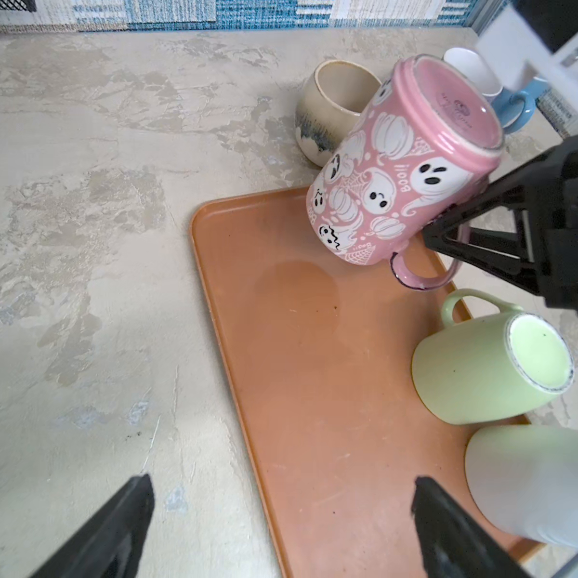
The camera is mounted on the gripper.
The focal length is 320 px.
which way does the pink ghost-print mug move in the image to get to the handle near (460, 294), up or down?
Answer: Down.
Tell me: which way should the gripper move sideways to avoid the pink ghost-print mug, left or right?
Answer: Left.
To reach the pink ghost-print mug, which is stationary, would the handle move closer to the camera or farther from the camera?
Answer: Closer.
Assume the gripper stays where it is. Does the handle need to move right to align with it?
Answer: No.
